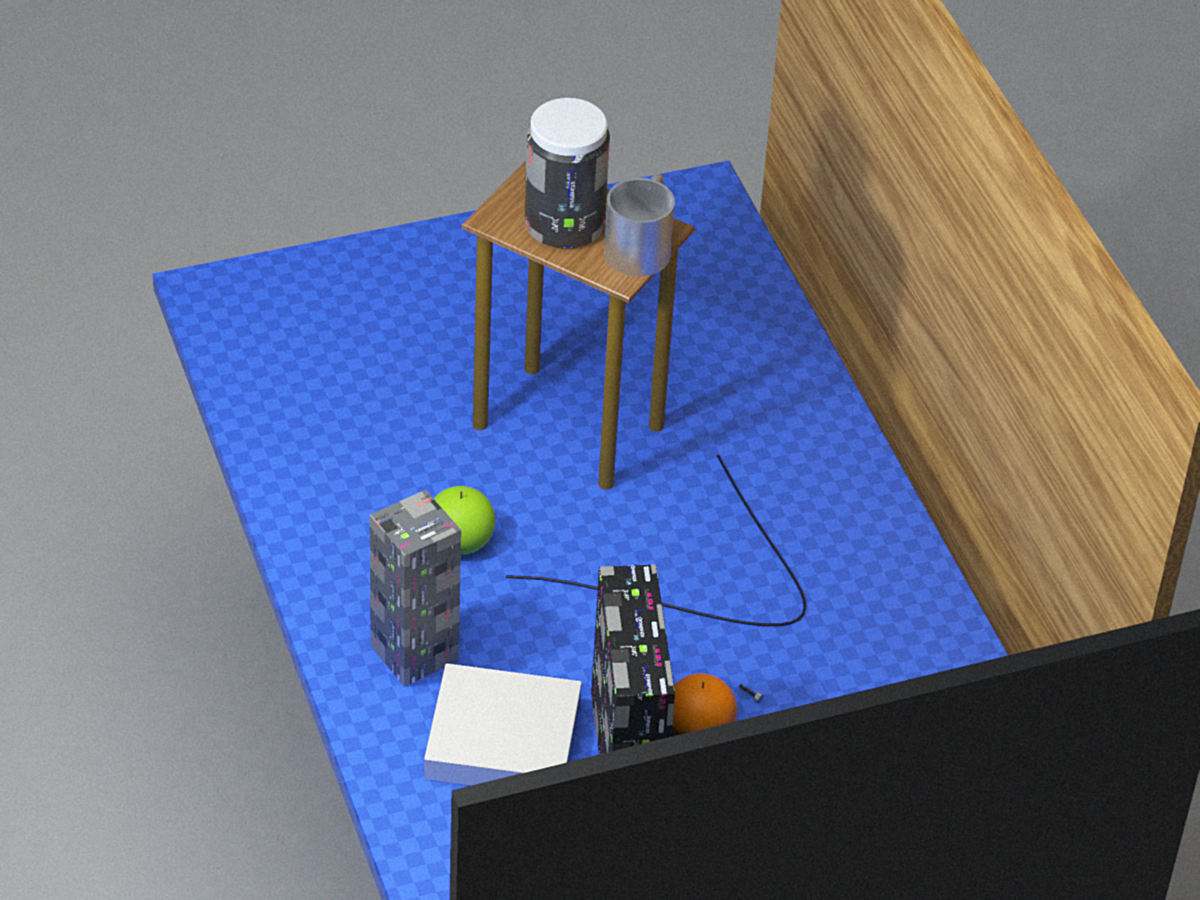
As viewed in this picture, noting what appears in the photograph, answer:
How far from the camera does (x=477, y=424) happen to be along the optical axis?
155.52 inches

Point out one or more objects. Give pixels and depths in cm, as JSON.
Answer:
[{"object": "box", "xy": [499, 724], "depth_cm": 360.3}]

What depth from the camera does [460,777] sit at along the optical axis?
3579 mm

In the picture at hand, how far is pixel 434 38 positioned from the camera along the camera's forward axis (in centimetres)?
568.6

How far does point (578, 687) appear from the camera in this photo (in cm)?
364.3

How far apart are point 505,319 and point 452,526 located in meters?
0.58

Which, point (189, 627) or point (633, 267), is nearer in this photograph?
point (633, 267)

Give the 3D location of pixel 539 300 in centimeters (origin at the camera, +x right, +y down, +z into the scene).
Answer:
(-7.0, -17.2, 394.4)

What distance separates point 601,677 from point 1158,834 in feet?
1.95

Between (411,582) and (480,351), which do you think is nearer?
(411,582)

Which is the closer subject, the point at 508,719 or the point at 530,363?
the point at 508,719

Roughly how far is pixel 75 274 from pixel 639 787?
2.41 meters

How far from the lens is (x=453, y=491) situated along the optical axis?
12.434 feet

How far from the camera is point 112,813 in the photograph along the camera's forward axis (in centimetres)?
451.4

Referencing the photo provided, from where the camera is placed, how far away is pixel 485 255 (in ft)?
12.34

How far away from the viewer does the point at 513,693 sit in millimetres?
3634

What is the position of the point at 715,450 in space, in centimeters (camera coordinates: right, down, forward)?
(13.3, 0.1, 395.0)

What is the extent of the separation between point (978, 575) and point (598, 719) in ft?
1.86
